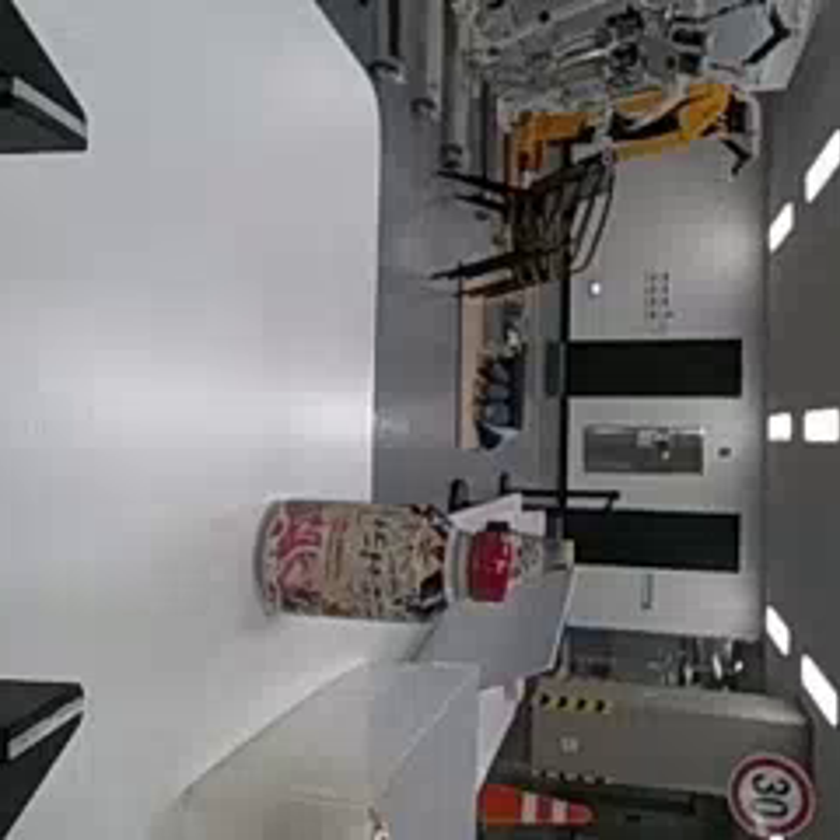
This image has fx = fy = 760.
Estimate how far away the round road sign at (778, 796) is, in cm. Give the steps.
Actual size ≈ 45.2 cm
Endpoints: (729, 796), (813, 796)
Apparent size = 813 − 729 = 84 px
Distance = focal length × actual size ÷ apparent size = 760 × 45.2 ÷ 84 = 409.0 cm
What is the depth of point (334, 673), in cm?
53.7
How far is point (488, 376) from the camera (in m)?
5.160
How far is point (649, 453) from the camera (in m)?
9.731
